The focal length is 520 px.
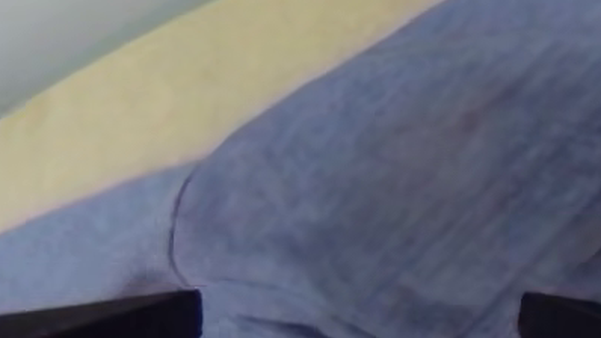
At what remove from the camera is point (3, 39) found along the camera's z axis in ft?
0.825

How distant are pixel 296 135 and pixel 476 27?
0.229ft

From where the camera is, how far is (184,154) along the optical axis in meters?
0.190

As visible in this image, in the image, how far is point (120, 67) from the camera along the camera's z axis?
0.727 ft

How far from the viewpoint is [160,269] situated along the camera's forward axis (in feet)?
0.583

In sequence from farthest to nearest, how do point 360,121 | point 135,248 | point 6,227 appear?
point 6,227 > point 135,248 > point 360,121

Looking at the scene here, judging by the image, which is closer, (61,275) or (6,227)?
(61,275)

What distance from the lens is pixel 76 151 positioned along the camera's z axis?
0.706 feet

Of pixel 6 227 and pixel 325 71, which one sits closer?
pixel 325 71

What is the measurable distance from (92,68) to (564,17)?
7.92 inches

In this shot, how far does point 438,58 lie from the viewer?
0.161 m

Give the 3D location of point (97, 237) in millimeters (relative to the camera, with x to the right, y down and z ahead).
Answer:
(-81, 27, 194)

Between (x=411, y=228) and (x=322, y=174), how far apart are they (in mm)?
34

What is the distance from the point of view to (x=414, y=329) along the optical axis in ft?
0.454

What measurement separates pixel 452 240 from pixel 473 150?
1.09 inches

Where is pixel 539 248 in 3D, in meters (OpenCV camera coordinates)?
(0.066, 0.022, 0.132)

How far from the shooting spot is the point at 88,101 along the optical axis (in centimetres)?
22.3
